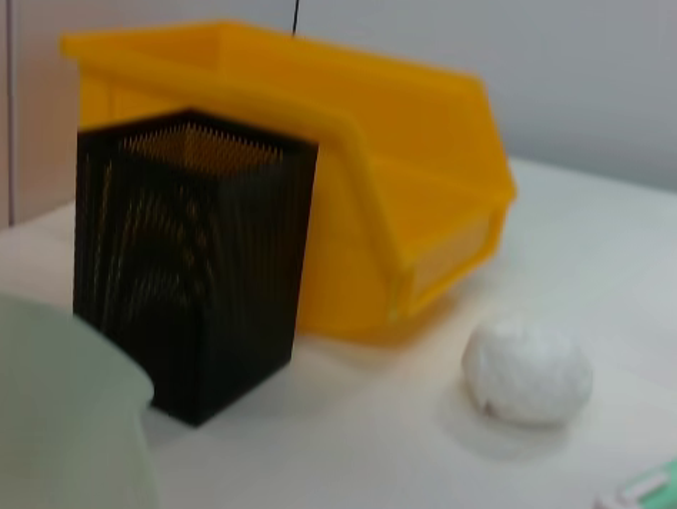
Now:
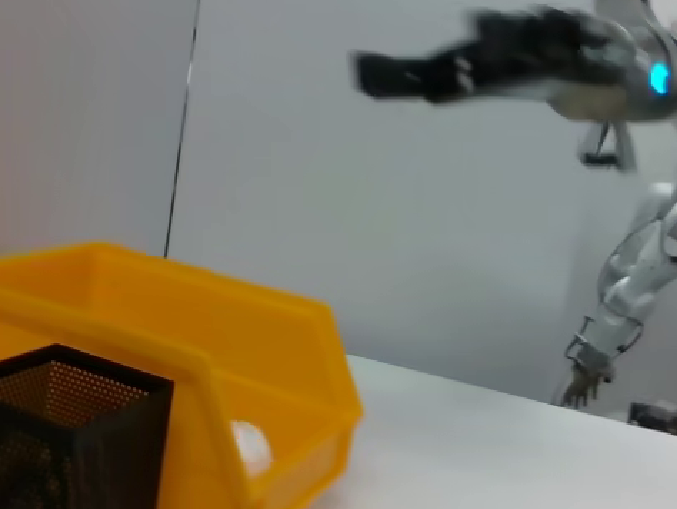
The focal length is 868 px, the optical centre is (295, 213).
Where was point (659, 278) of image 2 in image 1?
out of view
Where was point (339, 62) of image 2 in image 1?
out of view
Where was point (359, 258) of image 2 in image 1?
[502, 48]
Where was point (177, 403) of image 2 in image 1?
[321, 167]
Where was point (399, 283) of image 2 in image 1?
[546, 76]
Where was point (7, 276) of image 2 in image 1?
[136, 47]
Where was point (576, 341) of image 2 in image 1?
out of view
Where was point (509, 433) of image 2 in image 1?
[669, 229]
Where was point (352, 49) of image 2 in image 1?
out of view
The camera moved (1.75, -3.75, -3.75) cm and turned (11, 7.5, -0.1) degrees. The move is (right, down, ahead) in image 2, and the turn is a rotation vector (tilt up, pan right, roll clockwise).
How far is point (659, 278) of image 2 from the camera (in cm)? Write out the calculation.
In image 1: out of view, so can't triangulate
Estimated depth: about 176.3 cm
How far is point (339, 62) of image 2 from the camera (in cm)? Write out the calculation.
In image 1: out of view, so can't triangulate
Estimated depth: about 82.8 cm
